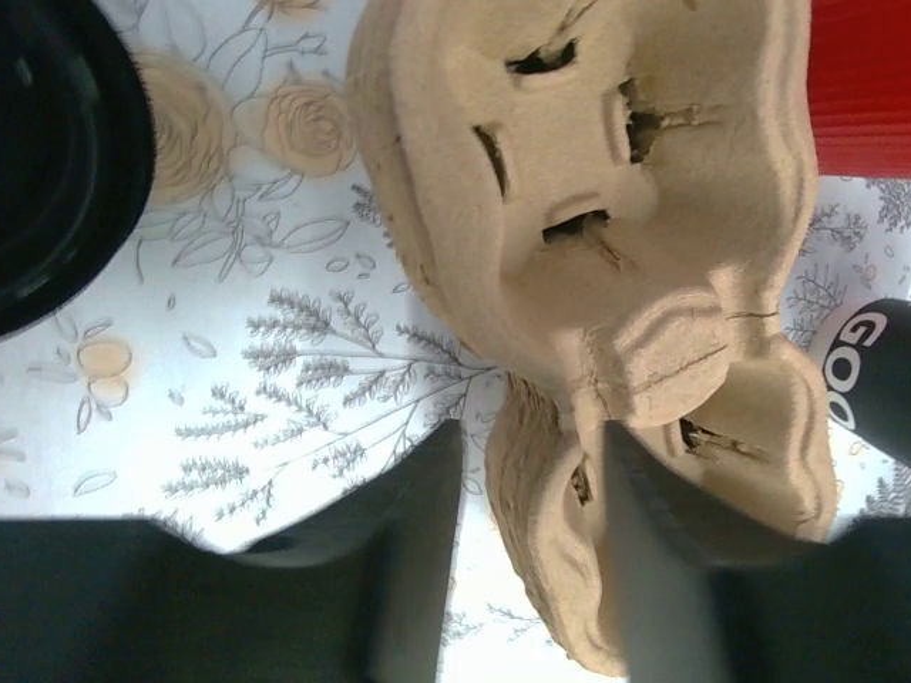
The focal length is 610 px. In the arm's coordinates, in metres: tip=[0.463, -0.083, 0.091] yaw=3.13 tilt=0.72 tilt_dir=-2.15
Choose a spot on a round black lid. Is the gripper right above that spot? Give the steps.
Round black lid: at (9, 157)
Where the gripper would land: (445, 348)
Error right in the picture: about -0.099 m
Error up in the picture: about 0.062 m
Picture right, in the arm's axes = (cos(yaw), sin(yaw)) = (cos(3.13), sin(3.13)) = (-1.000, 0.012)
Picture up, in the arm's axes = (-sin(yaw), cos(yaw)) = (-0.012, -1.000)
Move = error right * picture right + error up * picture up = -0.099 * (-1.000, 0.012) + 0.062 * (-0.012, -1.000) = (0.098, -0.063) m
Goal = tip + move = (0.463, -0.083) + (0.098, -0.063) = (0.561, -0.146) m
Length of the move = sqrt(0.098^2 + (-0.063)^2) = 0.117 m
Lined up (within 0.02 m)? 0.117 >= 0.02, so no
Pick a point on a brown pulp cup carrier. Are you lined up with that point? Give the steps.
Brown pulp cup carrier: at (607, 214)
Where the gripper would land: (445, 348)
Error right in the picture: about 0.040 m
Error up in the picture: about 0.046 m
Picture right, in the arm's axes = (cos(yaw), sin(yaw)) = (cos(3.13), sin(3.13)) = (-1.000, 0.012)
Picture up, in the arm's axes = (-sin(yaw), cos(yaw)) = (-0.012, -1.000)
Move = error right * picture right + error up * picture up = 0.040 * (-1.000, 0.012) + 0.046 * (-0.012, -1.000) = (-0.041, -0.046) m
Goal = tip + move = (0.463, -0.083) + (-0.041, -0.046) = (0.422, -0.129) m
Length of the move = sqrt((-0.041)^2 + (-0.046)^2) = 0.062 m
Lined up (within 0.02 m)? 0.062 >= 0.02, so no
